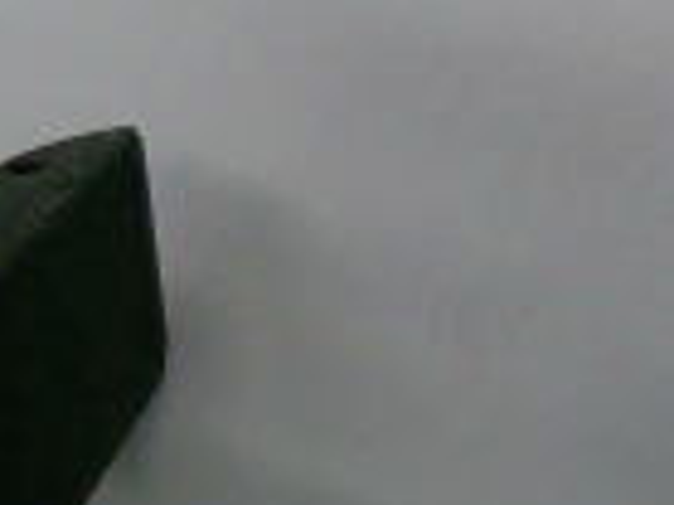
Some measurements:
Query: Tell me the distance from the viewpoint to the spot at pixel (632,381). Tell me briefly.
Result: 11.4 cm.
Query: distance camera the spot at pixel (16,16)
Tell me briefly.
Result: Approximately 14.5 cm.
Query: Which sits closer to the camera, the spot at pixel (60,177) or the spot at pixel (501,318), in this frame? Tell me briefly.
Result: The spot at pixel (60,177), by the look of it.
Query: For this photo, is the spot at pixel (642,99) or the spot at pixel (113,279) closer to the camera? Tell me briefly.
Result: The spot at pixel (113,279) sits closer.
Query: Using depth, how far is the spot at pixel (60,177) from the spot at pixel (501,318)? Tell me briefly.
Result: About 5.3 cm apart.
